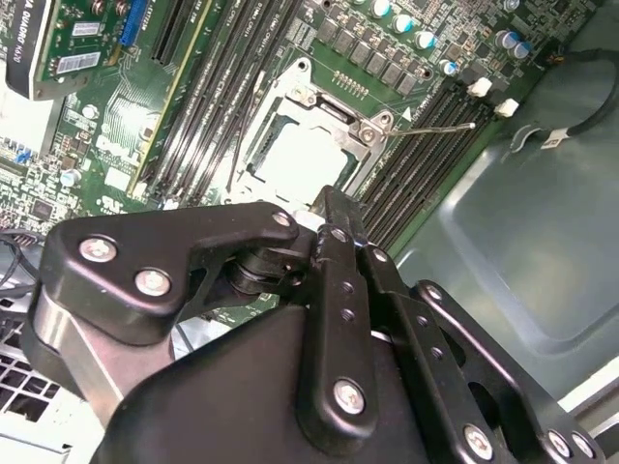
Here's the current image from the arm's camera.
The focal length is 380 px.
Does the spot at (204, 130) or the spot at (380, 275) sit farther from the camera?
Answer: the spot at (204, 130)
What's the length of the vector from the spot at (510, 131) to the spot at (204, 130)? Answer in millimetres.
Answer: approx. 181 mm
What depth would a depth sensor at the camera report for the spot at (457, 233)? Answer in millimetres.
Answer: approx. 228 mm
Give the depth of the spot at (510, 131) relative to the camera. Answer in millimetres.
Answer: approx. 225 mm
